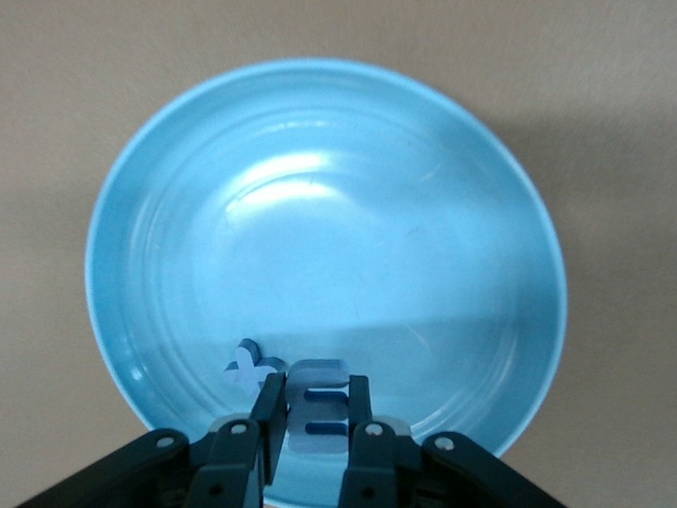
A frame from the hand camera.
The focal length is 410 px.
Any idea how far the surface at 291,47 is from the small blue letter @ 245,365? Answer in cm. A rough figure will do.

14

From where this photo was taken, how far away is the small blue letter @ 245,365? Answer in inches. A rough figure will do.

8

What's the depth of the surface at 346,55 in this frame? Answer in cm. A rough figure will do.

16

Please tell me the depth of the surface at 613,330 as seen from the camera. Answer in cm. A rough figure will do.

18

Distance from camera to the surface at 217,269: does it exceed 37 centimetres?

no

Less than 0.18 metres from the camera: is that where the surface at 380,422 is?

yes

